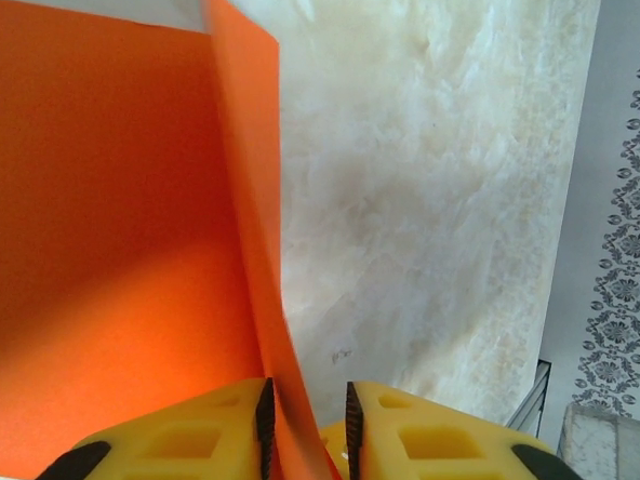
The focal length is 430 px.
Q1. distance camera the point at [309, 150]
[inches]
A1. 6.3

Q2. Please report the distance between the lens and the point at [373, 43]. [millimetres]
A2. 179

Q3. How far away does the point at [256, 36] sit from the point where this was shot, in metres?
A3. 0.131

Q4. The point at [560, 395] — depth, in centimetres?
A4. 63.0

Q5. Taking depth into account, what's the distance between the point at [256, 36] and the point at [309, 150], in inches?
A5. 1.8

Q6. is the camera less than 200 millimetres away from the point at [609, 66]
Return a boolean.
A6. False

